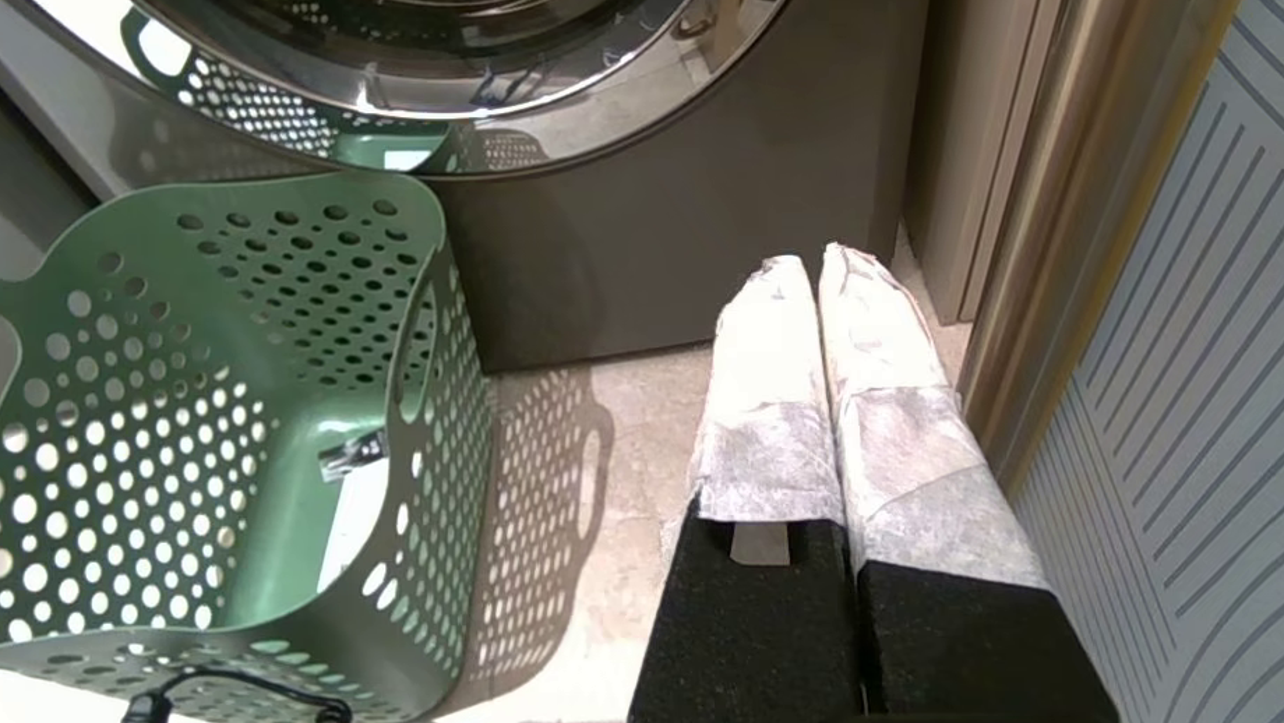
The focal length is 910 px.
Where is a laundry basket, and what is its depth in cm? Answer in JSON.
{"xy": [237, 316], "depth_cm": 80.9}
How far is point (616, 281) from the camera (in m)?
0.841
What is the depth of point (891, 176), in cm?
81.6
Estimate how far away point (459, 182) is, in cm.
71.0
